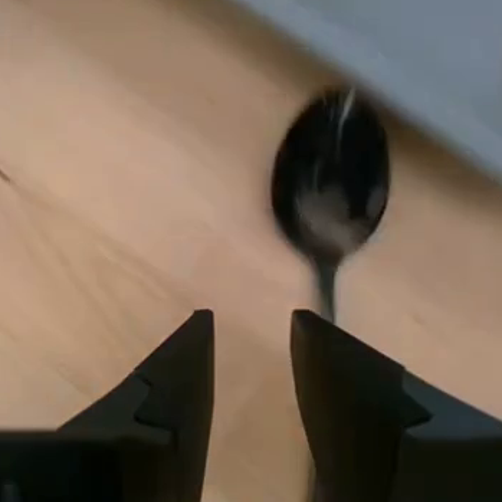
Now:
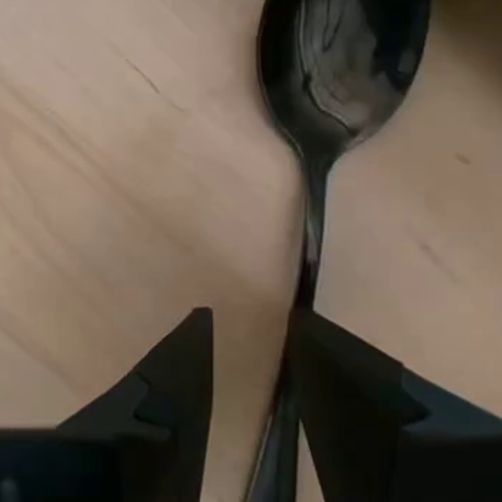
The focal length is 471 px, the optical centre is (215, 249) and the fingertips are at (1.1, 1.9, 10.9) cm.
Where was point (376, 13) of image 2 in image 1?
[352, 163]
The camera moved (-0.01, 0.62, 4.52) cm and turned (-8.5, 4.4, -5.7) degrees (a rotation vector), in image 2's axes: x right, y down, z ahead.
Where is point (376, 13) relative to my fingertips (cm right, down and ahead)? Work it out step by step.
Match in image 1: (352, 163)
Lens distortion: small
Corrected for the turn = (352, 163) rotated by (8.5, -4.4, 5.7) degrees = (329, 104)
Disparity in y = 104 - 13 = 91 px
Pixels from centre = 104 - 249 = -145 px
Depth = (focal length * move down - pixels from centre * move ahead) / disparity = (471 * 0.62 - (-145) * 4.52) / 91 = (292.02 - (-655.4)) / 91 = 947.42 / 91 = 10.4 cm
Right of the camera = (x - centre x) * depth / focal length = (376 - 215) * 10.4 / 471 = 3.6 cm
Down from the camera = (y - centre y) * depth / focal length = (13 - 249) * 10.4 / 471 = -5.2 cm
From the fingertips = (right, down, depth) - fingertips = (3.6, -5.2, 10.4) - (1.1, 1.9, 10.9) = (2.5, -7.1, -0.5) cm
Between the fingers? no
